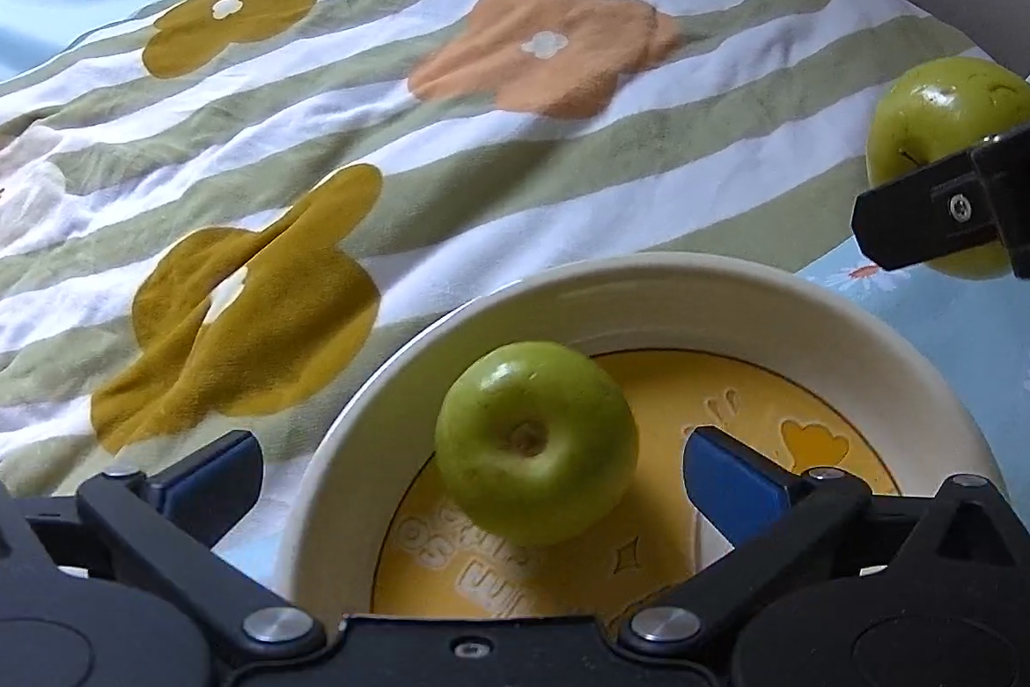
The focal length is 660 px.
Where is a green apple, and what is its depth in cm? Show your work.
Position in the image: (533, 437)
Opposite edges: (468, 367), (602, 516)
Size in pixels = sqrt((602 - 468)**2 + (516 - 367)**2) = 200 px
True size ~ 4.8 cm
Depth = focal length * true size / size in pixels = 660 * 4.8 / 200 = 15.8 cm
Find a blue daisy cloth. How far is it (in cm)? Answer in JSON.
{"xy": [1022, 365], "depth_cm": 18.1}
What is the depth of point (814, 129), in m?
0.508
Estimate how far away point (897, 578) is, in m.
0.061
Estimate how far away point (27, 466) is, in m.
0.429
